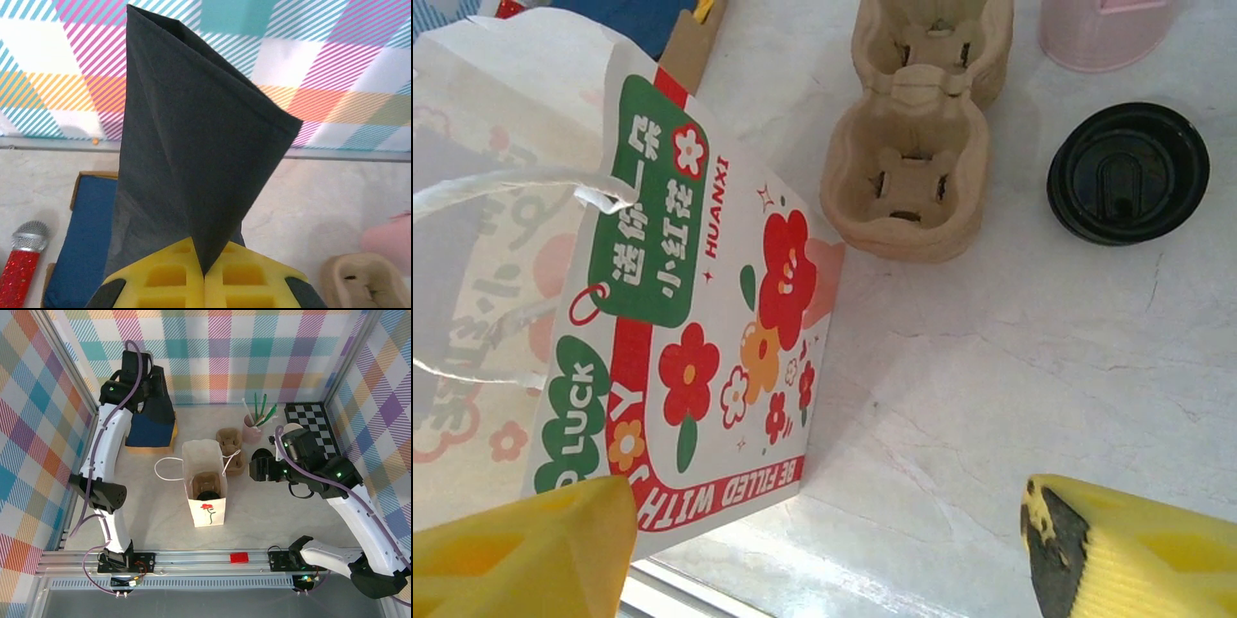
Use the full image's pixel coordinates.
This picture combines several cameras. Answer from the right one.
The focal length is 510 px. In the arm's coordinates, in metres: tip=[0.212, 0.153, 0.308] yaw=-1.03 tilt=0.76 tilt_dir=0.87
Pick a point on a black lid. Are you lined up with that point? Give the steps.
Black lid: at (1127, 175)
Going straight down, the gripper lands at: (944, 454)
Gap right in the picture ≈ 0.137 m
Gap up in the picture ≈ 0.183 m
Picture right, in the arm's axes = (cos(yaw), sin(yaw)) = (cos(-1.03), sin(-1.03)) = (0.515, -0.857)
Picture up, in the arm's axes = (-sin(yaw), cos(yaw)) = (0.857, 0.515)
Move = gap right × picture right + gap up × picture up = 0.137 × (0.515, -0.857) + 0.183 × (0.857, 0.515) = (0.227, -0.023) m
New position = tip + move = (0.212, 0.153) + (0.227, -0.023) = (0.439, 0.130) m
Distance to move = √(0.227² + (-0.023)²) = 0.228 m
Lined up (within 0.02 m)? 0.228 ≥ 0.02, so no
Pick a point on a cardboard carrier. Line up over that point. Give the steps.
Cardboard carrier: at (908, 166)
Going straight down, the gripper lands at: (944, 454)
Gap right in the picture ≈ -0.007 m
Gap up in the picture ≈ 0.205 m
Picture right, in the arm's axes = (cos(yaw), sin(yaw)) = (cos(-1.03), sin(-1.03)) = (0.515, -0.857)
Picture up, in the arm's axes = (-sin(yaw), cos(yaw)) = (0.857, 0.515)
Move = gap right × picture right + gap up × picture up = -0.007 × (0.515, -0.857) + 0.205 × (0.857, 0.515) = (0.172, 0.112) m
New position = tip + move = (0.212, 0.153) + (0.172, 0.112) = (0.384, 0.265) m
Distance to move = √(0.172² + 0.112²) = 0.205 m
Lined up to begin with (within 0.02 m)? 0.205 ≥ 0.02, so no
